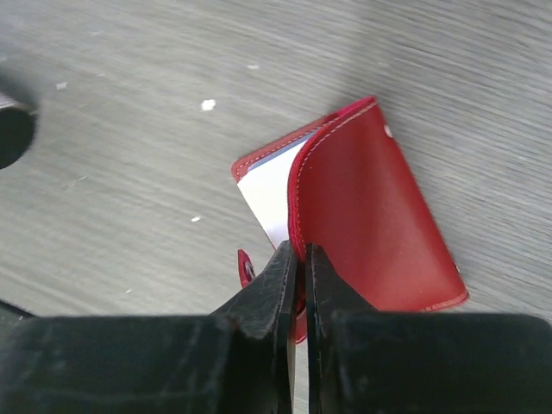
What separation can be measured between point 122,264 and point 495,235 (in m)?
0.208

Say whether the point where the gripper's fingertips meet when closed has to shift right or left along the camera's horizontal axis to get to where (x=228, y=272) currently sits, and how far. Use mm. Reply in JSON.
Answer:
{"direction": "left", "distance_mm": 36}

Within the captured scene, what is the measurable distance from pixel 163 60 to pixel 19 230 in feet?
0.512

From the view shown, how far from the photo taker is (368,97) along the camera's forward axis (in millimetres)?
153

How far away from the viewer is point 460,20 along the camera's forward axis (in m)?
0.135

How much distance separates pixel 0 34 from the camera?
0.196m

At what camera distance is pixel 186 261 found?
22.1 centimetres

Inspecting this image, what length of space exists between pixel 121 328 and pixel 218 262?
0.182 m

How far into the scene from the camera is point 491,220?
161 mm

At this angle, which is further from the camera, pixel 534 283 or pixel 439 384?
pixel 534 283

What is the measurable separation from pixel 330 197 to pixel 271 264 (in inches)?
2.06

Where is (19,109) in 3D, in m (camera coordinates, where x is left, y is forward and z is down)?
(0.127, 0.196, -0.049)

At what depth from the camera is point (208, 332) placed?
0.110 feet

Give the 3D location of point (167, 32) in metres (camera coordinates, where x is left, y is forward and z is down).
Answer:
(0.048, 0.171, -0.078)

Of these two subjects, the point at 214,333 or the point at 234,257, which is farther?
the point at 234,257

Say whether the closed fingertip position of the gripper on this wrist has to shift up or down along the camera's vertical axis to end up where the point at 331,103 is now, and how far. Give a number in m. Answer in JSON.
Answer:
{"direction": "up", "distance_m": 0.062}

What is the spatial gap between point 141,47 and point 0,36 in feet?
0.256

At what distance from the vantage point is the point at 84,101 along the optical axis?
0.648ft

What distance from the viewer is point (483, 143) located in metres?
0.149

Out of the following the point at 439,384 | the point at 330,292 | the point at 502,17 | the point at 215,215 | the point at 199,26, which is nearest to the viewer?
the point at 439,384

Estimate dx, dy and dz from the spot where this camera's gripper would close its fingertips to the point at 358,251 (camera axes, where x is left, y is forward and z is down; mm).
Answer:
(-27, 17, 3)

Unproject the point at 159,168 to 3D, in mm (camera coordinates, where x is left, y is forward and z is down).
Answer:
(60, 200, -20)

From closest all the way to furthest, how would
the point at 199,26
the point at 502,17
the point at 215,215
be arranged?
the point at 502,17 < the point at 199,26 < the point at 215,215

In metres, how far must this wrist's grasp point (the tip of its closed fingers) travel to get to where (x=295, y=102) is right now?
0.066

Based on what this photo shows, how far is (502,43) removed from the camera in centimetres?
13.4

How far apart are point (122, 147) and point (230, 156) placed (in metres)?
0.061

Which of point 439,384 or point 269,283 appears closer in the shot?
point 439,384
